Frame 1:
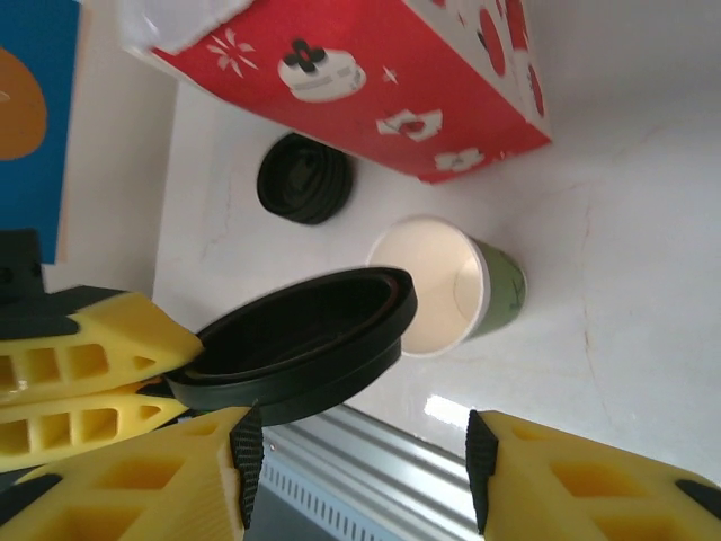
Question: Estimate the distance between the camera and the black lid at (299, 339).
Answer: About 19.1 centimeters.

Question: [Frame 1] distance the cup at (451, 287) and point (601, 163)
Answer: About 14.4 centimeters.

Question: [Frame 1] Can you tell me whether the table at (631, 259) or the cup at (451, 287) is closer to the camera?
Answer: The table.

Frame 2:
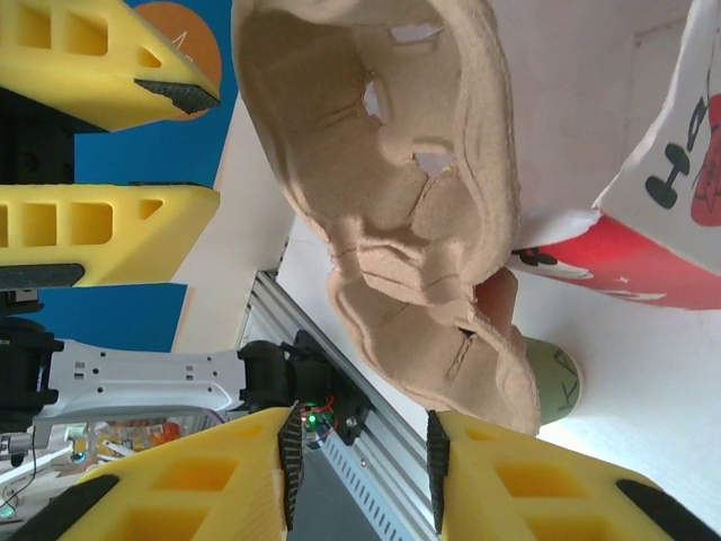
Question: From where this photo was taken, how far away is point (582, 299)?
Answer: About 36.3 centimeters.

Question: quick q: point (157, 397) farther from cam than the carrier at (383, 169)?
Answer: Yes.

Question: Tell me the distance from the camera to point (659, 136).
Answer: About 10.5 centimeters.

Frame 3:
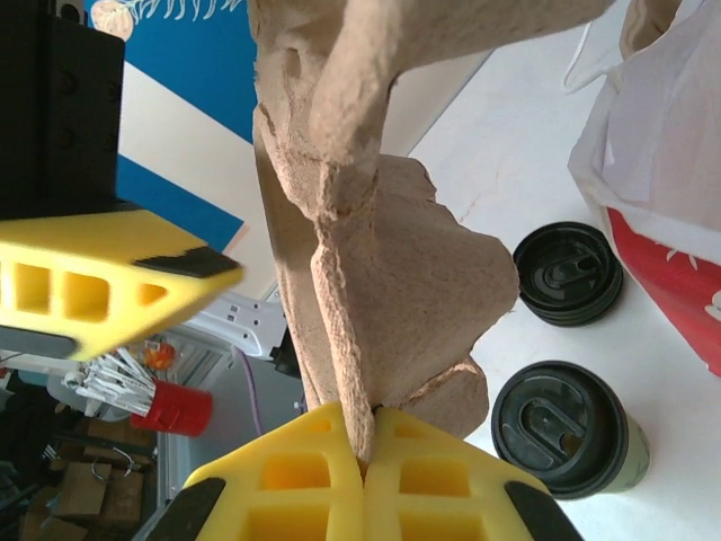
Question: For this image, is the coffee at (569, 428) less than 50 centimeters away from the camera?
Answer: Yes.

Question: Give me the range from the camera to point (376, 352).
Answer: About 8.6 centimeters.

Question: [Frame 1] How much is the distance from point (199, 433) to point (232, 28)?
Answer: About 17.0 centimeters.

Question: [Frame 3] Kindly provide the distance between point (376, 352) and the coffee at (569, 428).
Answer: About 24.6 centimeters.

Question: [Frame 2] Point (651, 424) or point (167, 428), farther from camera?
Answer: Point (167, 428).

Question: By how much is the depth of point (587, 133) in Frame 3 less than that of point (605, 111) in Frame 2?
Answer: 17.8 centimeters.

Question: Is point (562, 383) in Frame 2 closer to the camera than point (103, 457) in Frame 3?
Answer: Yes.

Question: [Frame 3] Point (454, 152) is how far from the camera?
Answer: About 65.4 centimeters.

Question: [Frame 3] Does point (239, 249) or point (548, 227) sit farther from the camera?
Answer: Point (239, 249).

